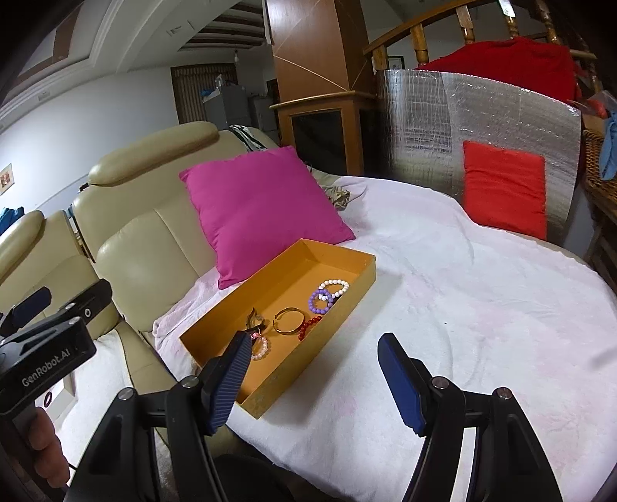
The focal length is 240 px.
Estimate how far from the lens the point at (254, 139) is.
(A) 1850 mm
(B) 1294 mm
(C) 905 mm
(C) 905 mm
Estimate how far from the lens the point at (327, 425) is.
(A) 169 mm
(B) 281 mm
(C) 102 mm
(B) 281 mm
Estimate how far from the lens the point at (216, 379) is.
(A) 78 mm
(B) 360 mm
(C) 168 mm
(A) 78 mm
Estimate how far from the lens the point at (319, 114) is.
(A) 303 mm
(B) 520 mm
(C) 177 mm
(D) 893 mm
(D) 893 mm
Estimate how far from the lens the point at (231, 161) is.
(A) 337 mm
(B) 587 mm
(B) 587 mm
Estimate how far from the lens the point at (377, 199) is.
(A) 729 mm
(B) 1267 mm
(A) 729 mm
